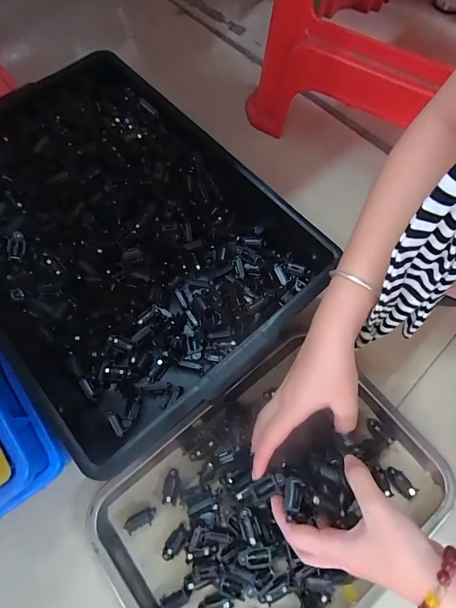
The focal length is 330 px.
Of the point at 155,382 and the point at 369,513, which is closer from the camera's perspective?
the point at 369,513

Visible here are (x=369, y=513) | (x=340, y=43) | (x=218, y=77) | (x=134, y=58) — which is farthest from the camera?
(x=134, y=58)

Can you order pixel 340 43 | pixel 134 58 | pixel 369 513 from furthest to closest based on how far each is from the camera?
pixel 134 58, pixel 340 43, pixel 369 513

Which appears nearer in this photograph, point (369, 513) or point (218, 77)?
point (369, 513)

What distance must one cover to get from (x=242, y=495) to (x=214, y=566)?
0.239 ft

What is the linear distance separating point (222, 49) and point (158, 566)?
803mm

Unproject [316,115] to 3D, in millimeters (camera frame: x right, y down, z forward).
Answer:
(150, -320, 558)

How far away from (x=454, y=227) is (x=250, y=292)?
0.254 m

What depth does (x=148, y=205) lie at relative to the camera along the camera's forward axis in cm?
45.8

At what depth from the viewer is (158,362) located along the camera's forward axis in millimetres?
418

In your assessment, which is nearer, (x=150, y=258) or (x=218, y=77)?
(x=150, y=258)

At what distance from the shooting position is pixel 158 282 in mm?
454

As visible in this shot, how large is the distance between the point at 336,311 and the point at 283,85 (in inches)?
14.89

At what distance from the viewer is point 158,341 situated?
0.425 m

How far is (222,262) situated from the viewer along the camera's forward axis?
460mm

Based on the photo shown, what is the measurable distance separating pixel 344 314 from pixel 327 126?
420mm

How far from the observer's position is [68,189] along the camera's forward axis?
446mm

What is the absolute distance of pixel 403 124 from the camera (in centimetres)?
42.9

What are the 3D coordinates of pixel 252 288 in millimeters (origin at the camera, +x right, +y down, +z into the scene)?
(32, -20, 428)

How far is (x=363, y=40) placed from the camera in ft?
1.322

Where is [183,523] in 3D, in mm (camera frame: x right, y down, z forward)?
(-49, 244, 369)

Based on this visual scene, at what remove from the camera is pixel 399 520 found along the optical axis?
24.2cm

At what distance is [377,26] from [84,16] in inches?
29.99
